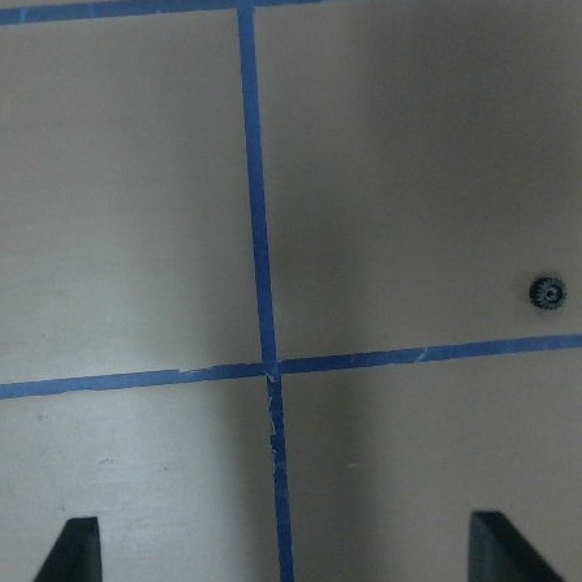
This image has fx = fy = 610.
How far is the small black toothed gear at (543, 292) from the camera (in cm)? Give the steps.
Actual span: about 2.6 cm
Edge pixels: (529, 292), (567, 292)
Span in pixels = 567 - 529 = 38 px
Distance = focal length * actual span / span in pixels = 610 * 2.6 / 38 = 41.7 cm
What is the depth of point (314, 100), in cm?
39.4
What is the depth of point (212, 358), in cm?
41.7
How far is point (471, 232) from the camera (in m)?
0.41
